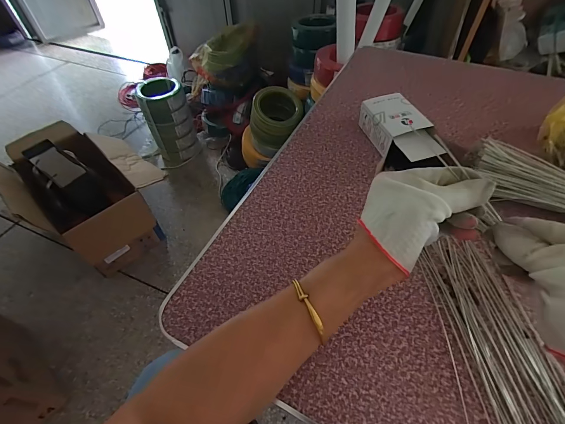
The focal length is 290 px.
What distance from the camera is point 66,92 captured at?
217.5 cm

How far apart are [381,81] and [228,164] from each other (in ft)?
2.948

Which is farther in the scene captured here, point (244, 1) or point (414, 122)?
point (244, 1)

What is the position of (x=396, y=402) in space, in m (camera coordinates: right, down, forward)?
(0.107, 0.177, 0.273)

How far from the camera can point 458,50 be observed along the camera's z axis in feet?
3.163

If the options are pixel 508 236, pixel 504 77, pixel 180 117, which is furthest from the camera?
pixel 180 117

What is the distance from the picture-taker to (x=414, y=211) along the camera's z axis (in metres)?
0.230

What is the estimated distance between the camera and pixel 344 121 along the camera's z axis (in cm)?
54.2

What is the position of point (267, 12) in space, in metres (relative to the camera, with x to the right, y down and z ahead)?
(-0.083, -1.077, 1.580)

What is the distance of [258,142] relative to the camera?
117.6 centimetres

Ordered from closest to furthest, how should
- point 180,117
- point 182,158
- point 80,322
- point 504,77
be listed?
point 504,77, point 80,322, point 180,117, point 182,158

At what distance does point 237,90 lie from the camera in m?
1.481

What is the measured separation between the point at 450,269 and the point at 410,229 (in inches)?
6.54

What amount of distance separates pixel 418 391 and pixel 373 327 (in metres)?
0.067

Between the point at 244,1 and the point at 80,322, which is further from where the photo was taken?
the point at 244,1

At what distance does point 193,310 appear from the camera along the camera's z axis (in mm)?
332

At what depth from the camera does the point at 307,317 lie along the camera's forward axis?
0.804ft

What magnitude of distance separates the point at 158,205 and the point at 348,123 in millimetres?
971

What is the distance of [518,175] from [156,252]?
1.067 meters

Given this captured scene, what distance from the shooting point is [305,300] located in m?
0.247

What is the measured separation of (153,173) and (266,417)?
893 millimetres

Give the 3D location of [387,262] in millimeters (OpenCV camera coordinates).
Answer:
(86, 41, 240)
